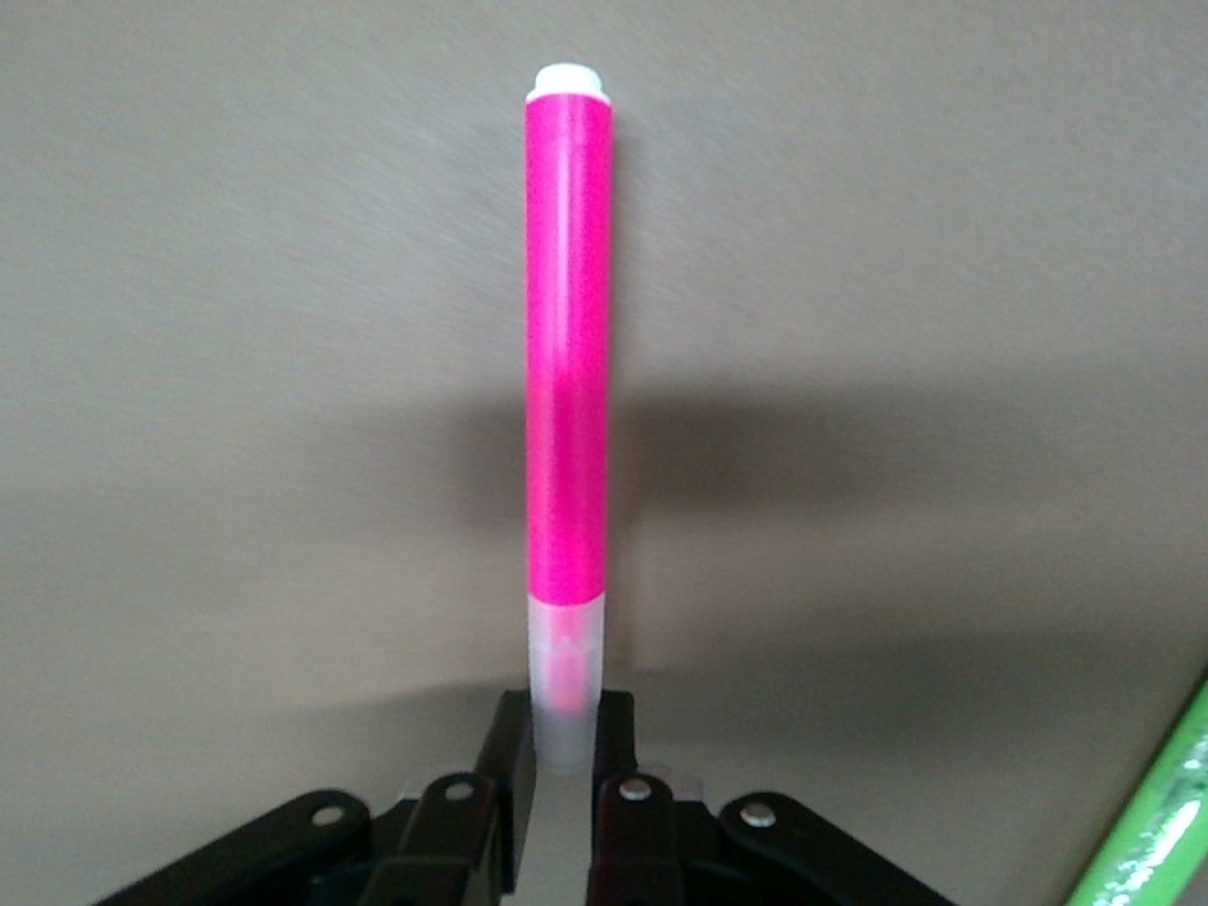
### Looking at this picture, how long is the pink marker at column 567, row 380?
Roughly 5.2 inches

### Jaw opening for the pink marker at column 567, row 380?
Roughly 0.6 inches

### Quick one: depth of the pink marker at column 567, row 380?
Roughly 5.0 inches

